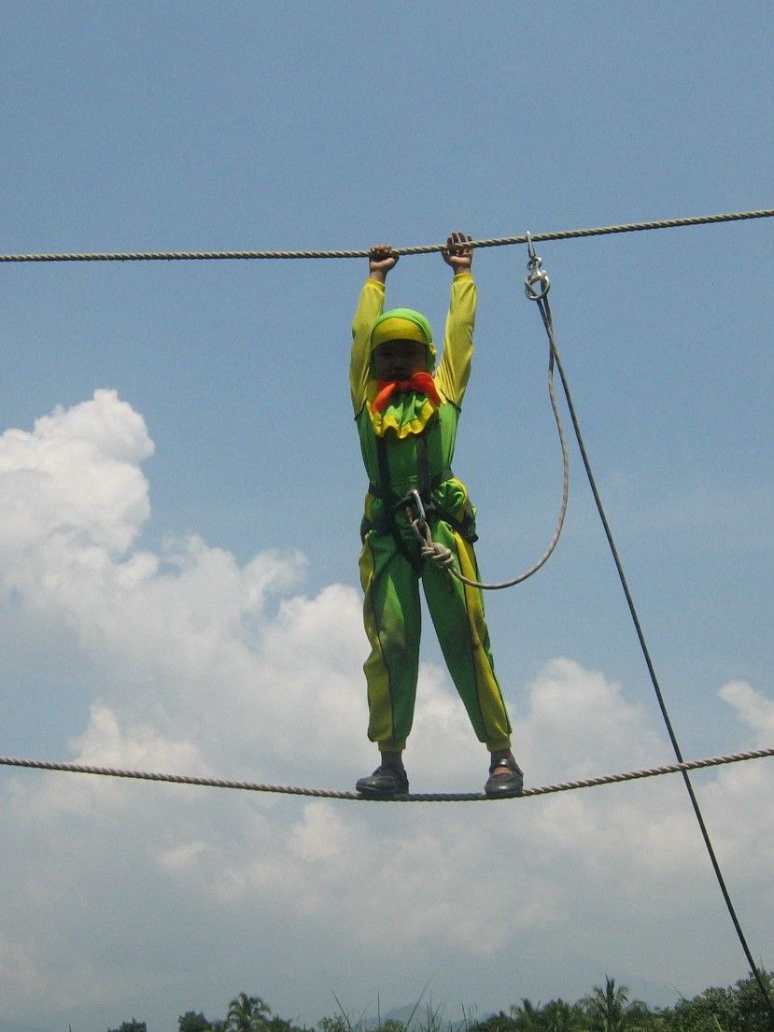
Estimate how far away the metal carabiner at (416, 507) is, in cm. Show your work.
Edges: (411, 489), (419, 520)
Real size ≈ 13.9 cm
Size in the image = √((419 − 411)² + (520 − 489)²) = 32 px
Focal length ≈ 1290 px
Distance from the camera = focal length × real size / size in the image = 1290 × 13.9 / 32 = 560.3 cm
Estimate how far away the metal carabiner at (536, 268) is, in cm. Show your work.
Edges: (531, 234), (531, 301)
Real size ≈ 31.0 cm
Size in the image = 301 − 234 = 67 px
Distance from the camera = focal length × real size / size in the image = 1290 × 31.0 / 67 = 596.9 cm
